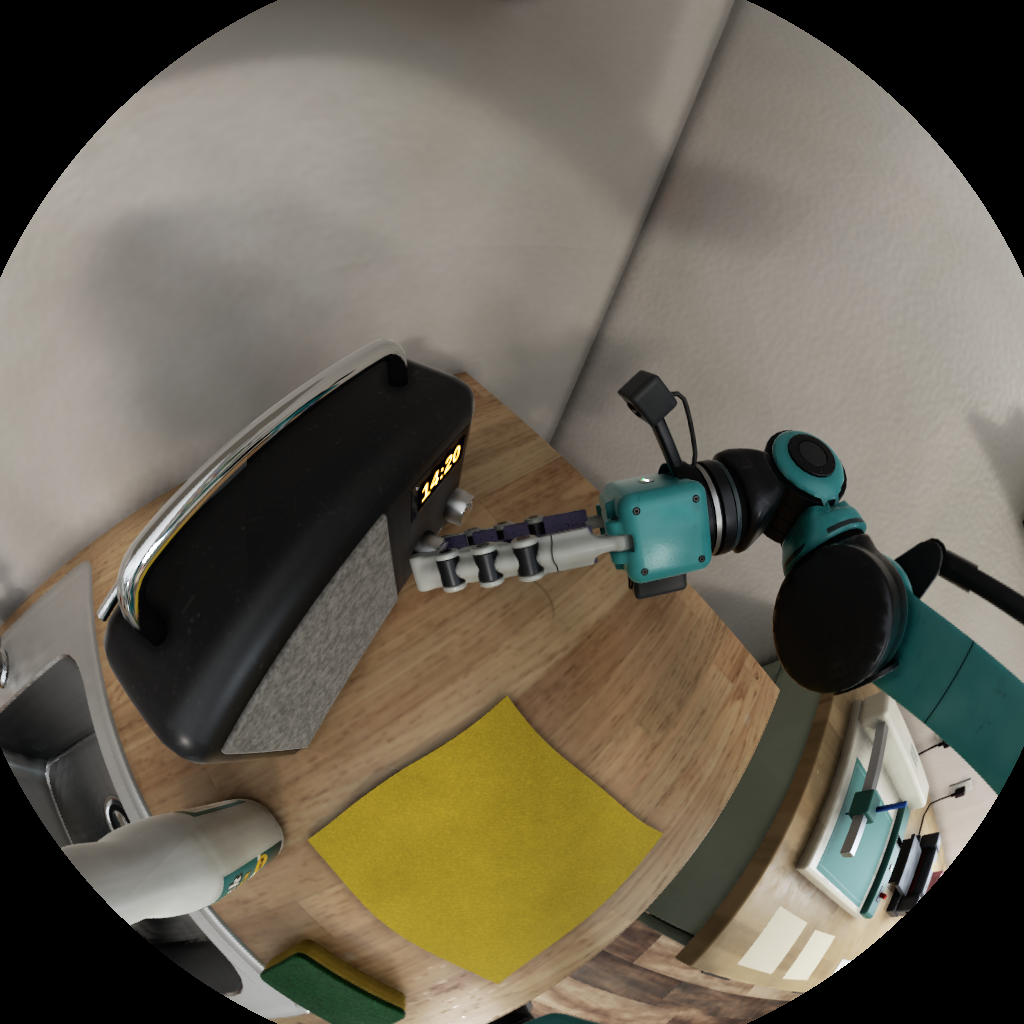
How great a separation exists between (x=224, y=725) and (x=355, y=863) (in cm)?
17.4

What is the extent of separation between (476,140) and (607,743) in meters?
0.581

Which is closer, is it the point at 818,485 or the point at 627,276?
the point at 818,485

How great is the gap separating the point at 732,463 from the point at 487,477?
0.810 feet

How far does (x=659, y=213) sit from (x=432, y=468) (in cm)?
62.5

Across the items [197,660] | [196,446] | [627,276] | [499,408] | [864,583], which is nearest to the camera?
[197,660]

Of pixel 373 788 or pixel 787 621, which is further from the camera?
pixel 373 788

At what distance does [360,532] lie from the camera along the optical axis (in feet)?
0.455

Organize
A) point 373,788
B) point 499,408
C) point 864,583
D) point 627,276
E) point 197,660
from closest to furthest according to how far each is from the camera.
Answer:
1. point 197,660
2. point 864,583
3. point 373,788
4. point 499,408
5. point 627,276

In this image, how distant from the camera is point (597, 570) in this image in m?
0.327

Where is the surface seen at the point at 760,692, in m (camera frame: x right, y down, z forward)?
(0.285, 0.207, 0.277)

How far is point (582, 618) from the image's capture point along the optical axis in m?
0.293

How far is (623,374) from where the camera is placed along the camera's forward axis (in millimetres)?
633

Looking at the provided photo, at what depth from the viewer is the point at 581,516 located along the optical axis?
240mm

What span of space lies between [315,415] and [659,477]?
8.21 inches

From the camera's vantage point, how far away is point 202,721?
0.218 feet

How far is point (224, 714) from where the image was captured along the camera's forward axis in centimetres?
7.5

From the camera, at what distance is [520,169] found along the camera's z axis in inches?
9.77

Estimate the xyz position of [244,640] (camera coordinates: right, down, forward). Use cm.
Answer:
(-9.5, 4.6, 8.9)

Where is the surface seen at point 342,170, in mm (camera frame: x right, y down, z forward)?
(-145, -293, 157)

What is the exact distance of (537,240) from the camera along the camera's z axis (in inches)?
14.02

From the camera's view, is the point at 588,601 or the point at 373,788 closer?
the point at 373,788

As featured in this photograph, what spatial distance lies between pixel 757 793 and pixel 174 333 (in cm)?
91.6
